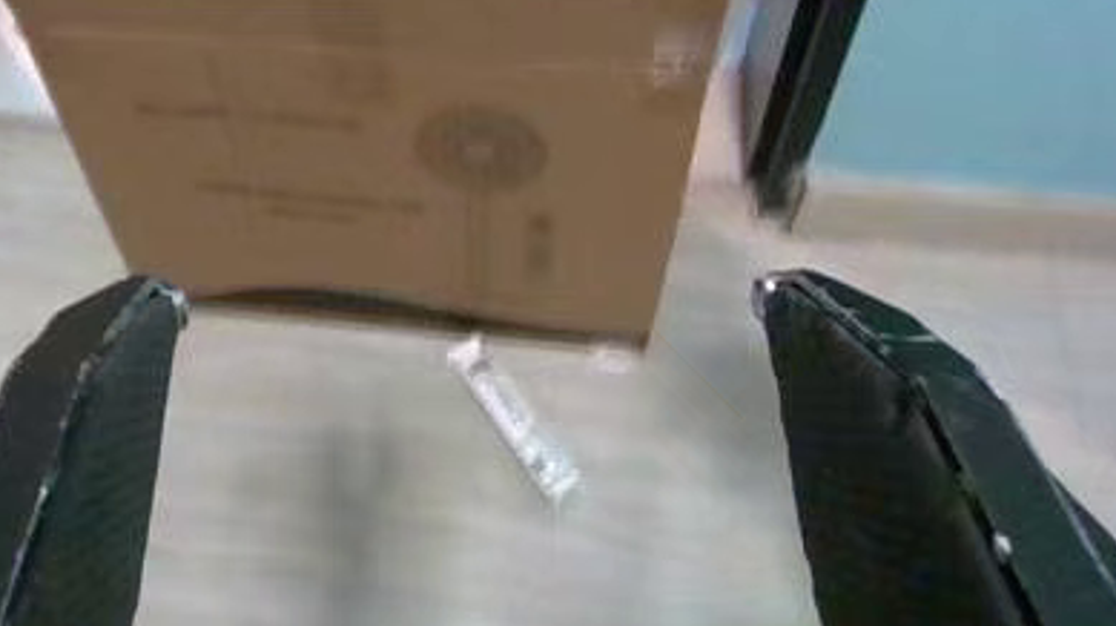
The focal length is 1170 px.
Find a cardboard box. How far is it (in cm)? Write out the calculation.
Pixel: (382, 122)
Endpoints: (22, 25), (716, 37)
Size in the image = √((716 - 22)² + (37 - 25)²) = 694 px
True size ≈ 39.2 cm
Depth = focal length · true size / size in the image = 1170 · 39.2 / 694 = 66.1 cm
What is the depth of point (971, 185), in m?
0.887
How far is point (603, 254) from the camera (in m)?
0.788
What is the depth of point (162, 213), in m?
0.827
